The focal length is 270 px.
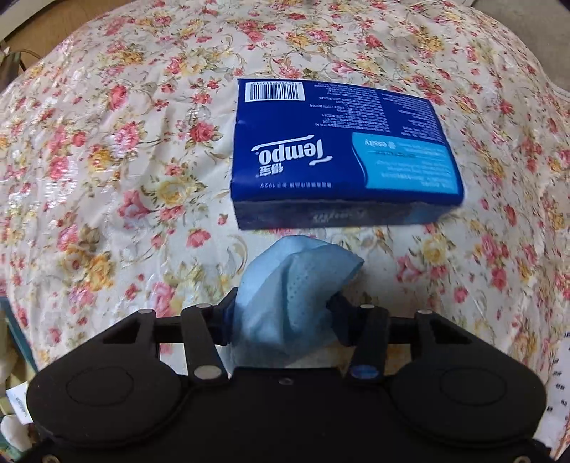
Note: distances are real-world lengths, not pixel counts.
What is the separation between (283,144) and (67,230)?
0.175 meters

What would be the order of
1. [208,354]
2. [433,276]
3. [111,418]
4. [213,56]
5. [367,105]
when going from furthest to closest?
1. [213,56]
2. [433,276]
3. [367,105]
4. [208,354]
5. [111,418]

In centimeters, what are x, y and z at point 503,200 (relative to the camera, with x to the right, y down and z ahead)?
(23.9, -3.5, 22.2)

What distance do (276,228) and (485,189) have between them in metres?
0.221

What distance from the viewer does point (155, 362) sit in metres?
0.057

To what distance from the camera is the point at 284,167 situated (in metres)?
0.136

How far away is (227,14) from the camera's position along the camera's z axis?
0.248 metres

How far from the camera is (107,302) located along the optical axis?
0.151 m

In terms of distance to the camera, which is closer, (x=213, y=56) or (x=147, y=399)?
(x=147, y=399)

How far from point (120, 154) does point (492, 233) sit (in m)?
0.343

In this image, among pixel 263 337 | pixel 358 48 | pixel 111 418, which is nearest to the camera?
pixel 111 418

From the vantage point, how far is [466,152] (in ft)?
0.748

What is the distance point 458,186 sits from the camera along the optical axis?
148 mm

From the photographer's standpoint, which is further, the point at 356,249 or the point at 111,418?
the point at 356,249

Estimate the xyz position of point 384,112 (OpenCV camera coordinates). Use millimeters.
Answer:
(64, -79, 155)

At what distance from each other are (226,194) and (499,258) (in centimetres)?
25.6

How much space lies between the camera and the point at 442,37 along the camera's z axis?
0.261m

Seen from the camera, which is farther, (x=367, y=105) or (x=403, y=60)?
(x=403, y=60)

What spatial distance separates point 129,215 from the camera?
0.168m

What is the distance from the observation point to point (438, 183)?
14.6 cm

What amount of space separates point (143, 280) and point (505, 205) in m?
0.349

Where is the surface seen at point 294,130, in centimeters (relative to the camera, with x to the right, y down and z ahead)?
(0.4, -5.7, 14.3)

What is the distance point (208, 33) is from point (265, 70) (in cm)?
9.6
